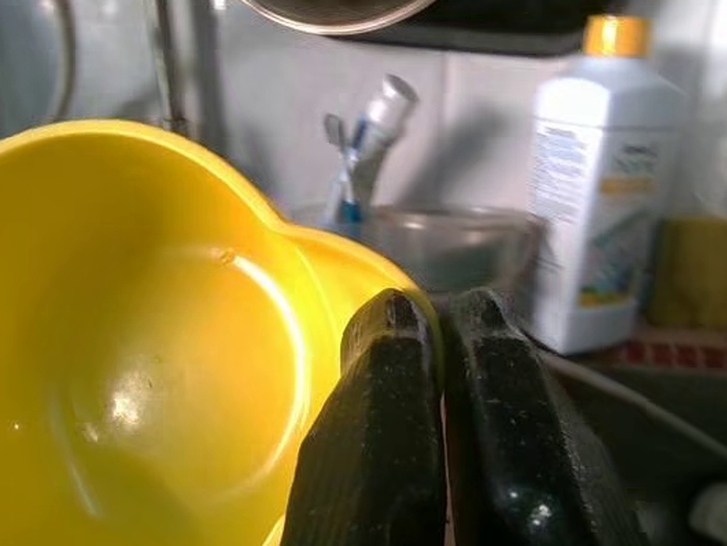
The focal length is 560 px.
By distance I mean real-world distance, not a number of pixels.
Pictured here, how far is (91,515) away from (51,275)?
0.066 metres

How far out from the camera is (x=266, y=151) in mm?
479

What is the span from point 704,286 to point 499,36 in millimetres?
254

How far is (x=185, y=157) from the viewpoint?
11.9cm

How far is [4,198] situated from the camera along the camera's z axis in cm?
12.8

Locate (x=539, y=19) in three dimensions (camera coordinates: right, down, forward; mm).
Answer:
(124, -177, 384)

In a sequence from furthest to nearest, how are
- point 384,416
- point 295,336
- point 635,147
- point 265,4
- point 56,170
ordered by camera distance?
point 265,4
point 635,147
point 295,336
point 56,170
point 384,416

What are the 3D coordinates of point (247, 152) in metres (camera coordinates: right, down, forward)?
(-0.099, -0.103, 0.482)

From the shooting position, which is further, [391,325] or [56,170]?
[56,170]

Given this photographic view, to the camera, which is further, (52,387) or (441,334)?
(52,387)

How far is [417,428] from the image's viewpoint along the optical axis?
60 mm

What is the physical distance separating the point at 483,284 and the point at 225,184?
0.929ft

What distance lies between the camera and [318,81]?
1.492 feet

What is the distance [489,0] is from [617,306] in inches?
9.25

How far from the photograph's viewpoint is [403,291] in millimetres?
102

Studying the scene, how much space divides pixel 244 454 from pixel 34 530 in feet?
0.184

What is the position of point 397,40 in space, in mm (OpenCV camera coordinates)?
(26, -179, 427)

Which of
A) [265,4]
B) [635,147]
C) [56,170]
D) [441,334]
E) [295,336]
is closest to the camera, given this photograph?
[441,334]

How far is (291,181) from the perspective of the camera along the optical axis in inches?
19.11

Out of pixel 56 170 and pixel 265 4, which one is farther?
pixel 265 4

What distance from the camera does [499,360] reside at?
7.0 centimetres

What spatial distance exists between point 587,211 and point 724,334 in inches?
7.33

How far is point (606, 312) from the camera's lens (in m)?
0.394
